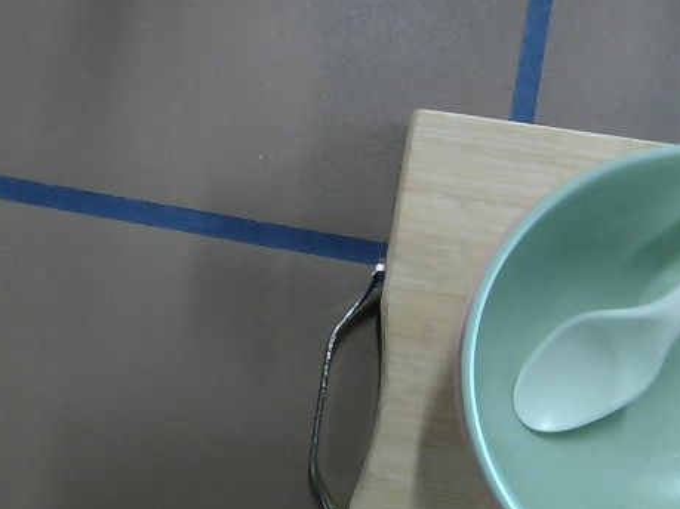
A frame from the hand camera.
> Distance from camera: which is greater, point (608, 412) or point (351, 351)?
Point (351, 351)
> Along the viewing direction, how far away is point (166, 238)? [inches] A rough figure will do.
11 in
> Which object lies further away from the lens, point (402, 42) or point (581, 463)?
Point (402, 42)
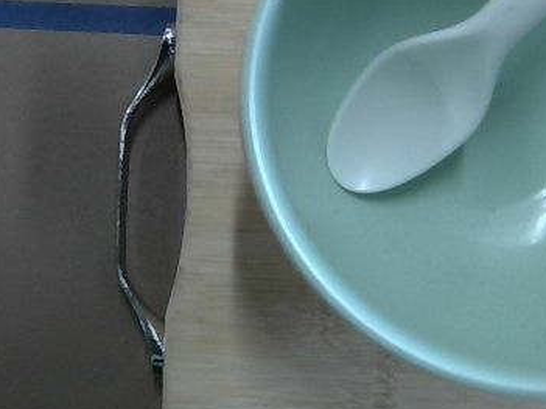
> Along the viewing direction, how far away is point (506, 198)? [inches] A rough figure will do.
9 in
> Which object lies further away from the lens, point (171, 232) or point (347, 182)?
Point (171, 232)
